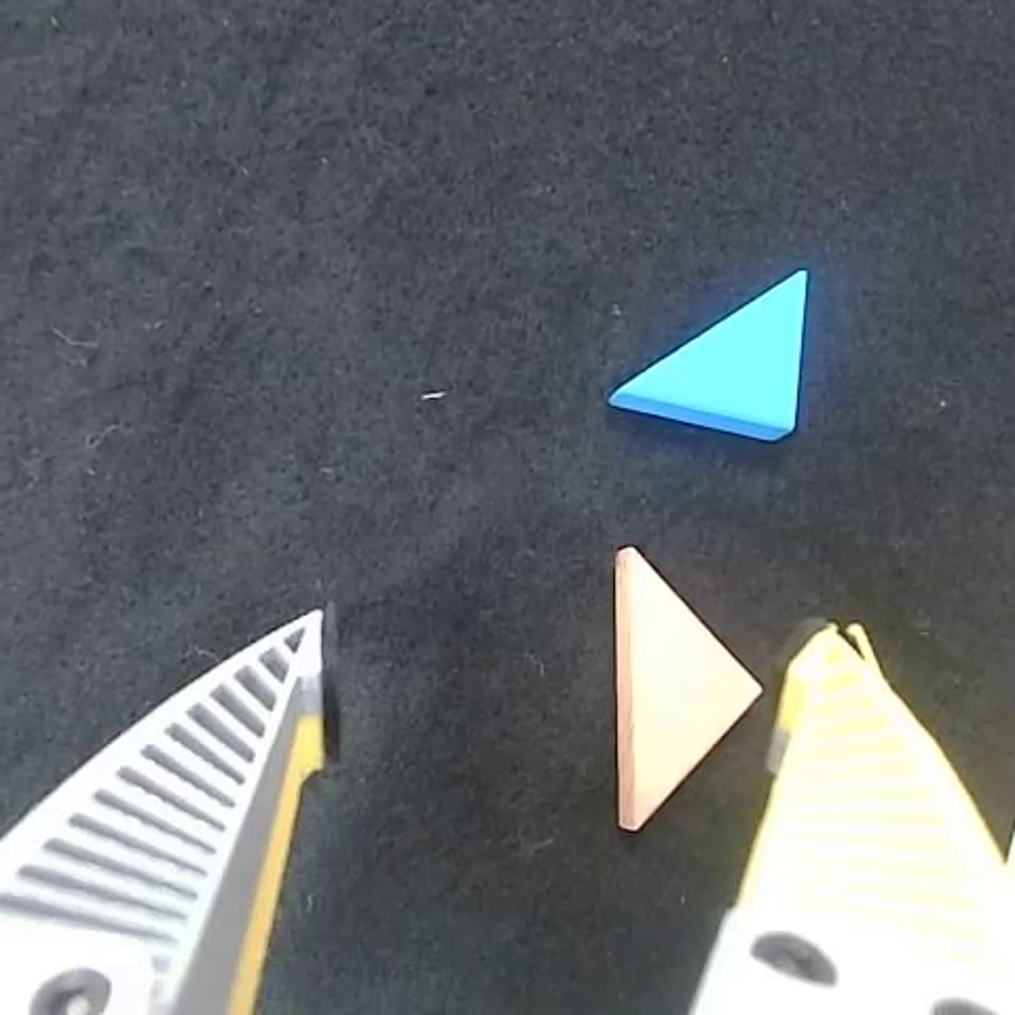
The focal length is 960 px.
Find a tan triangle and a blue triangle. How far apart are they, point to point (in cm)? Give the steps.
Tan triangle: pixel (671, 686), depth ≈ 16.7 cm
Blue triangle: pixel (728, 364), depth ≈ 17.9 cm
Gap in the image plane ≈ 5.9 cm
Depth gap = 17.9 - 16.7 = 1.2 cm
Straight-line distance = √(gap in the image plane² + depth gap²) = √(5.9² + 1.2²) = 6.0 cm
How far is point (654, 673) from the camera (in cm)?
16.7
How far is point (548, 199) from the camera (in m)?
0.190
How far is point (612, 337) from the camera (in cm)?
18.6
